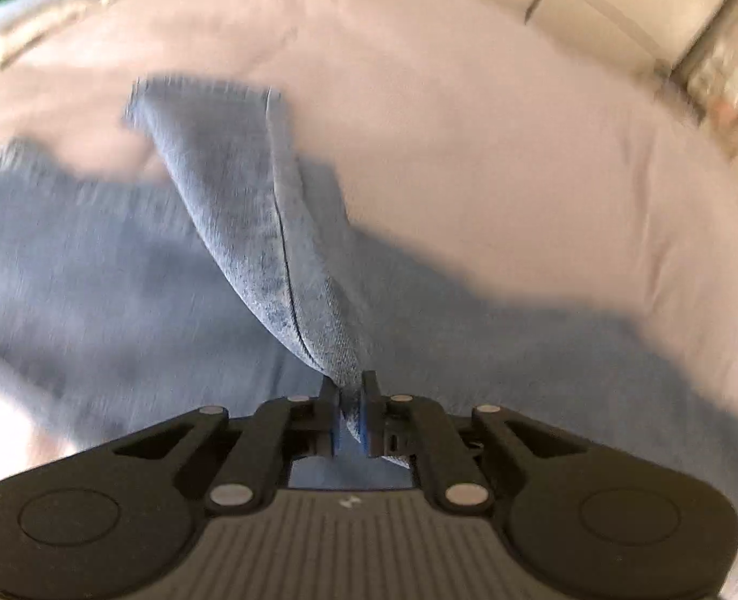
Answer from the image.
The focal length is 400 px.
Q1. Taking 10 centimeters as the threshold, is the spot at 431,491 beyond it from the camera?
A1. No.

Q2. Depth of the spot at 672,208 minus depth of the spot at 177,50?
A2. 20.6 centimeters.

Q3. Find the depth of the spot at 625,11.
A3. 126.7 centimeters.

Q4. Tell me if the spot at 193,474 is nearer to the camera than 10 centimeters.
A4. Yes.

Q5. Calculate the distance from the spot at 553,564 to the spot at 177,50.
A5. 48.2 centimeters.

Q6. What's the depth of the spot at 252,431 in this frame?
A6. 8.5 centimeters.

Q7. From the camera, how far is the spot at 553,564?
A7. 4.3 centimeters.

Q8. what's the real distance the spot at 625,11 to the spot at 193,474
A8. 227.8 centimeters.

